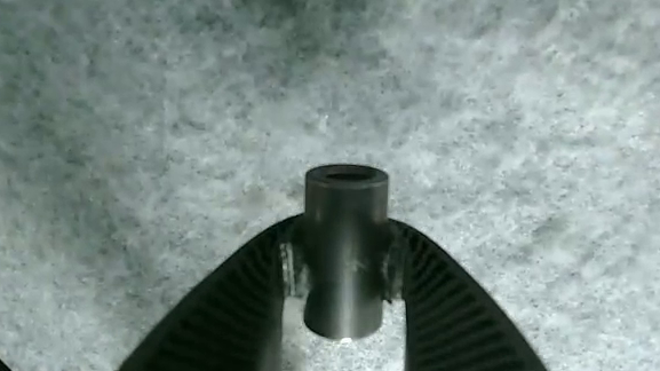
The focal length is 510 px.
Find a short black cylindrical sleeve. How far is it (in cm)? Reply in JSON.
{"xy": [346, 226], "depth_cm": 10.9}
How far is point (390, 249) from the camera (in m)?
0.115
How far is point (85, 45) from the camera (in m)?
0.164
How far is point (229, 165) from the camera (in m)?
0.177
